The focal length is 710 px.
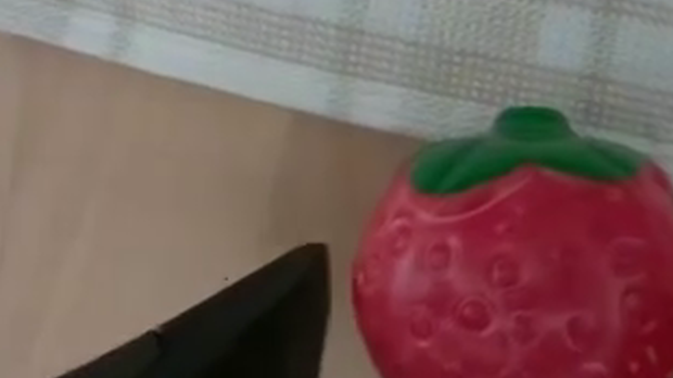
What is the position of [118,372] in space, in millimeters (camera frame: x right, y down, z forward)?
(-21, 18, 72)

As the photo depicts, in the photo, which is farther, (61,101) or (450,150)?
(61,101)

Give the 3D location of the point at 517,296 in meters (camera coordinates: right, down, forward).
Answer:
(0.018, 0.011, 0.068)

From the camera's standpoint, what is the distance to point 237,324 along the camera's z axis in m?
0.09

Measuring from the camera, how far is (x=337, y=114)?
0.351 ft

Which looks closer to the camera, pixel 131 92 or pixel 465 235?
pixel 465 235

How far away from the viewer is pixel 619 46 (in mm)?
94

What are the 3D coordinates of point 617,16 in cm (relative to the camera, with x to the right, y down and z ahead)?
(3.9, -2.4, 9.3)

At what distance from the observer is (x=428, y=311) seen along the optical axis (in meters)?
0.07

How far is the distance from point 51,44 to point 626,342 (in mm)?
98

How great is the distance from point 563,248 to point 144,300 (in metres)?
0.08

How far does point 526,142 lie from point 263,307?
0.129ft

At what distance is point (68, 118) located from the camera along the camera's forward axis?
12.1 centimetres

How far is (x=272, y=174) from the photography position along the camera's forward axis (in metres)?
0.11

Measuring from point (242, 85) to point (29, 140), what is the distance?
0.130 feet

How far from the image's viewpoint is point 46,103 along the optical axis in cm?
12.2

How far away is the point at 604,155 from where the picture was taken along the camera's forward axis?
0.07m

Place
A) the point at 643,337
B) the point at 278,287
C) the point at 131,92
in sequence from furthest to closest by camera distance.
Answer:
the point at 131,92 → the point at 278,287 → the point at 643,337

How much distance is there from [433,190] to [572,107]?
1.33 inches

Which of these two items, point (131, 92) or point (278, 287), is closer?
point (278, 287)

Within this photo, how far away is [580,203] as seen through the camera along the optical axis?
0.07 meters

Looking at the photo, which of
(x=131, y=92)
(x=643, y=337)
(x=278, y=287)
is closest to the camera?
(x=643, y=337)
